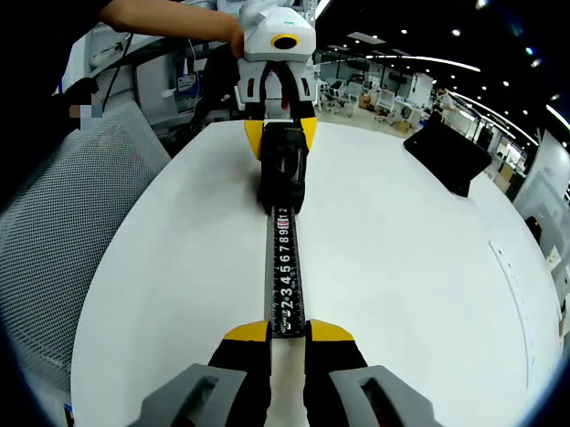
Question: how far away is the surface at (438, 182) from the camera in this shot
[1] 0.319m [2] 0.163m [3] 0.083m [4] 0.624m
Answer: 1

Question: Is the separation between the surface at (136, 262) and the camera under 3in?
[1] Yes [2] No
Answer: 2

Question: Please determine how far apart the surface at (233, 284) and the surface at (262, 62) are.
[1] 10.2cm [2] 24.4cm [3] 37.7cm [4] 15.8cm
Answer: 2

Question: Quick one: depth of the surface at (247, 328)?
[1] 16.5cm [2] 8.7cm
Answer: 2

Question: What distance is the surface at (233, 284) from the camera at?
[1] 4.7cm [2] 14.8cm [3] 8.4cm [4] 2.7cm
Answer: 2

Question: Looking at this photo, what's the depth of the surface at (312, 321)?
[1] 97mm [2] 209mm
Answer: 1

